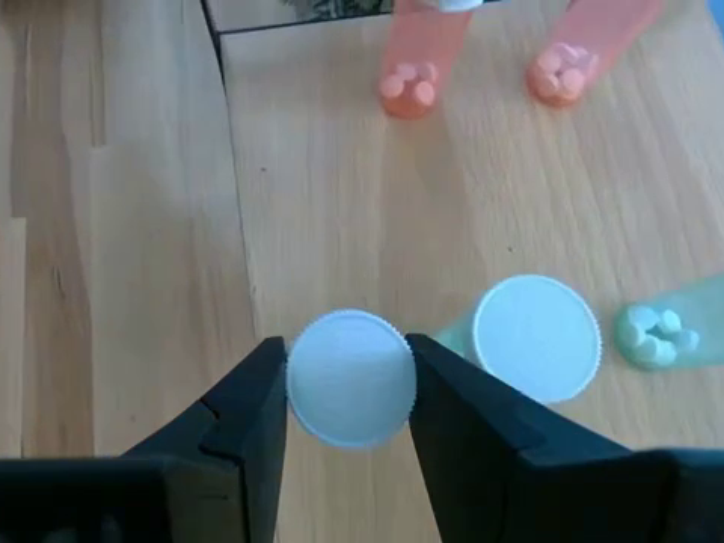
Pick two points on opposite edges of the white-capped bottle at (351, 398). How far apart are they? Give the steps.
Physical span ≈ 2.7 cm
Edge pixels: (351, 309), (351, 448)
Apparent span = 448 − 309 = 139 px
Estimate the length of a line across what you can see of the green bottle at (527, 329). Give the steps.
Physical span ≈ 2.7 cm
Edge pixels: (479, 300), (596, 370)
Apparent span = √((596 − 479)² + (370 − 300)²) = 136 px
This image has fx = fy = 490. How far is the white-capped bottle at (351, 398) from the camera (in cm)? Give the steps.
Depth = focal length × physical span / apparent span = 490 × 2.7 / 139 = 9.5 cm
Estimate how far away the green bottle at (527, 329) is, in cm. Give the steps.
Depth = focal length × physical span / apparent span = 490 × 2.7 / 136 = 9.7 cm
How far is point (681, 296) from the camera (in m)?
0.140
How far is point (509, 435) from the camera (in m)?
0.063
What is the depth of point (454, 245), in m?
0.174
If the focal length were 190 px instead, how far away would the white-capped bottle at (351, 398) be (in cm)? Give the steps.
Depth = focal length × physical span / apparent span = 190 × 2.7 / 139 = 3.7 cm
